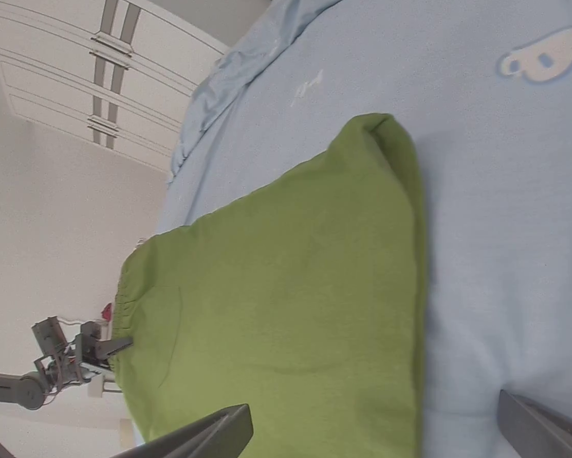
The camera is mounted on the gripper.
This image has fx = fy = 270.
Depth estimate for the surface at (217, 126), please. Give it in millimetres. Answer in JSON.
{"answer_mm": 696}

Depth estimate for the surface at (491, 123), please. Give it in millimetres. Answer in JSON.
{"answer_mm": 92}

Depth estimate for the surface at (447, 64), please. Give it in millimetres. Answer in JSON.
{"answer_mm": 126}

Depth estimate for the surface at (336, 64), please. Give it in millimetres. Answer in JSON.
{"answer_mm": 248}

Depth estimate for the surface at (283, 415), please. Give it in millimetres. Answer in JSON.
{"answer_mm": 129}

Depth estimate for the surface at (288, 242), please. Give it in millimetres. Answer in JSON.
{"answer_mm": 167}

